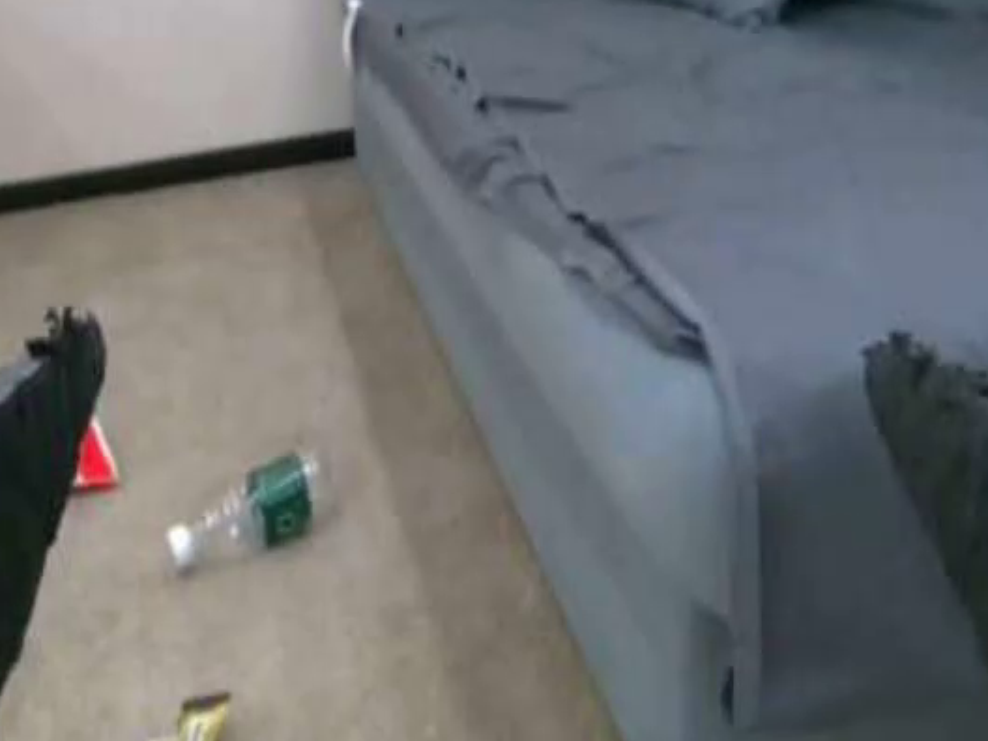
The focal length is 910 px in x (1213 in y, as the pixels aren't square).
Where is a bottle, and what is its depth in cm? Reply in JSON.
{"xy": [274, 508], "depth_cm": 95.6}
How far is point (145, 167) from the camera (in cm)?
188.2
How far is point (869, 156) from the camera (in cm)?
78.1
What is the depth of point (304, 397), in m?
1.209
